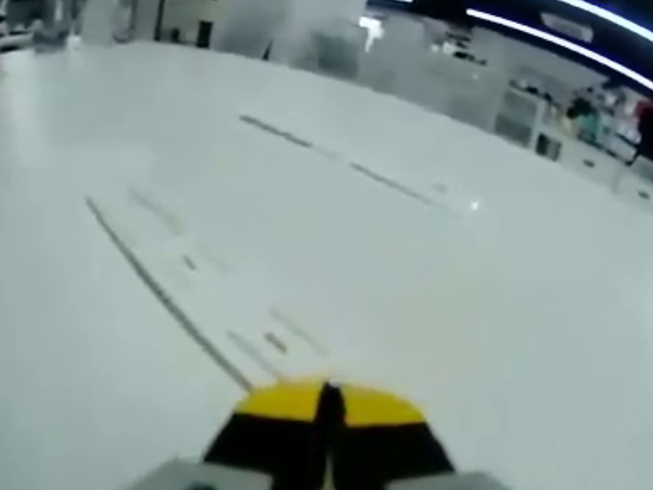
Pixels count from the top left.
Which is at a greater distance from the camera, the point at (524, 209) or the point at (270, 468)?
The point at (524, 209).

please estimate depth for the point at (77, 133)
About 27.7 centimetres.

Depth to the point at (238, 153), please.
About 29.8 centimetres.

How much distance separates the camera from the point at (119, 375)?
About 11.1 centimetres.

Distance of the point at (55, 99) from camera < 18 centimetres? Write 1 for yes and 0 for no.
0

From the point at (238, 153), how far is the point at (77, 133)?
About 17.3 centimetres.

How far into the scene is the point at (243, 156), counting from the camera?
About 29.5 centimetres.

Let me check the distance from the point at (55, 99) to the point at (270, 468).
About 52.5 centimetres.

